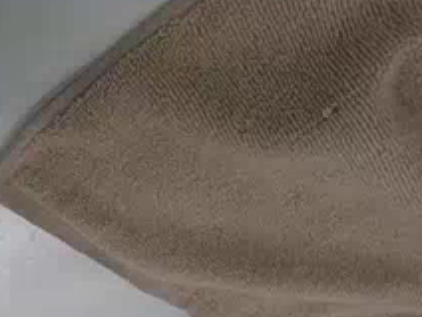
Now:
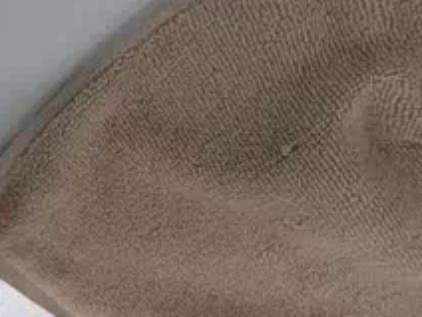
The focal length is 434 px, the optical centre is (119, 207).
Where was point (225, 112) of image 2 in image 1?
[267, 78]
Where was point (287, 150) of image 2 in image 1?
[328, 112]
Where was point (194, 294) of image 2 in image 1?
[226, 239]
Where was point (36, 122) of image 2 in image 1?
[88, 90]
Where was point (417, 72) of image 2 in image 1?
out of view
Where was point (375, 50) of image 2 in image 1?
[410, 12]
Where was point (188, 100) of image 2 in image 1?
[231, 66]
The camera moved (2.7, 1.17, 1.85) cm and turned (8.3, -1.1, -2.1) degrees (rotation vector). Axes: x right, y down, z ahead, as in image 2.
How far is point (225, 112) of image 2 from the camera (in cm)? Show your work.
Same point in image 1: (267, 78)
Lens distortion: small
With the camera's turn undone = (267, 78) rotated by (-8.3, 1.1, 2.1) degrees = (275, 149)
Shift in x = 275 - 225 = 50 px
Pixels from centre = 275 - 119 = 156 px
Depth = (focal length * move right - pixels from centre * move ahead) / shift = (434 * 2.7 - 156 * 1.85) / 50 = (1171.8 - 288.6) / 50 = 883.2 / 50 = 17.7 cm
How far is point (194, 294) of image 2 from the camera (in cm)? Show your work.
Same point in image 1: (226, 239)
Lens distortion: small
With the camera's turn undone = (226, 239) rotated by (-8.3, 1.1, 2.1) degrees = (235, 308)
Shift in x = 235 - 194 = 41 px
Pixels from centre = 235 - 119 = 116 px
Depth = (focal length * move right - pixels from centre * move ahead) / shift = (434 * 2.7 - 116 * 1.85) / 41 = (1171.8 - 214.6) / 41 = 957.2 / 41 = 23.3 cm
